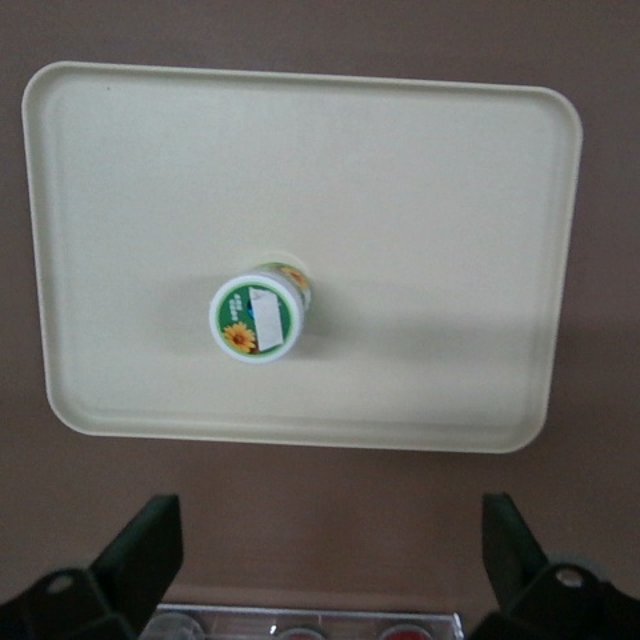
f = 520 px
Guess how far the tray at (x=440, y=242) is from the lens. Answer: Approx. 37.5 centimetres.
Left or right of the gripper: the tray? Answer: Right.
